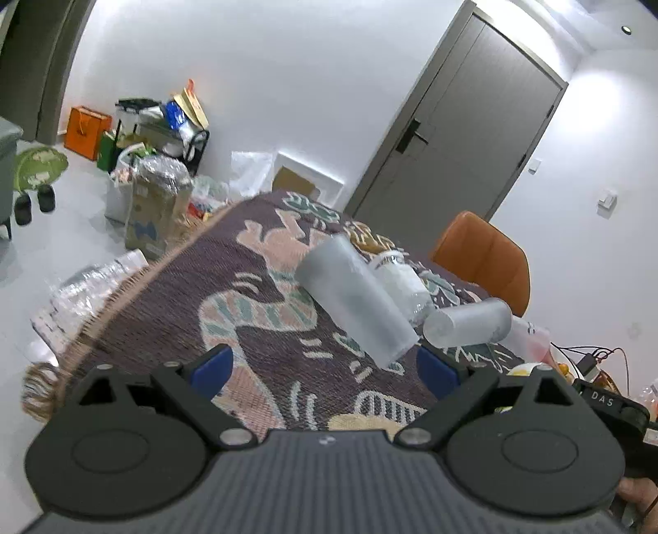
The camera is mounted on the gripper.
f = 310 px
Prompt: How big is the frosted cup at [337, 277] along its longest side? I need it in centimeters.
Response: Somewhere around 15 cm.

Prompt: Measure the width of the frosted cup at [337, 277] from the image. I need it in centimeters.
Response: Maybe 7 cm.

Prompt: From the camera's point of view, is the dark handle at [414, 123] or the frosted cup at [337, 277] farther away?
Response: The more distant is the dark handle.

